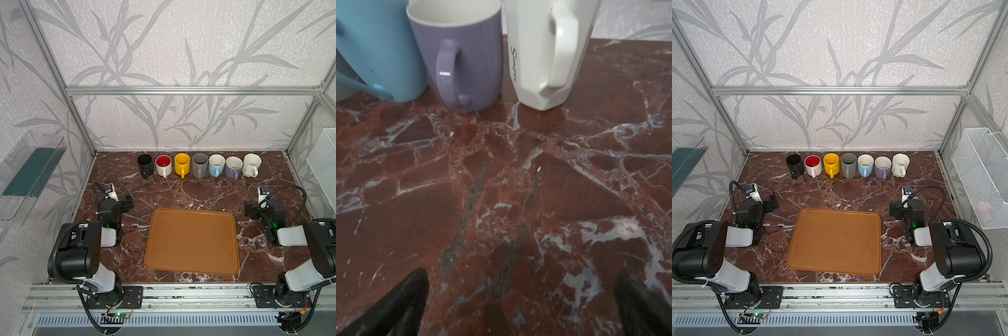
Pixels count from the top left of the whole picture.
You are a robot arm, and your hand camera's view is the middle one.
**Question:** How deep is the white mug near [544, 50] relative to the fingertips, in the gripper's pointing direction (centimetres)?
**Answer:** About 12.7 cm.

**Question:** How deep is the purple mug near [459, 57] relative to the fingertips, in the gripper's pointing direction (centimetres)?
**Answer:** About 13.0 cm.

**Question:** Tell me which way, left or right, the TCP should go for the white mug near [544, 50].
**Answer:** For the white mug near [544, 50], it's right.

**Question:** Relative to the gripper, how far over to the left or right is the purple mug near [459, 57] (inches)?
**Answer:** Close to 1.9 in left.

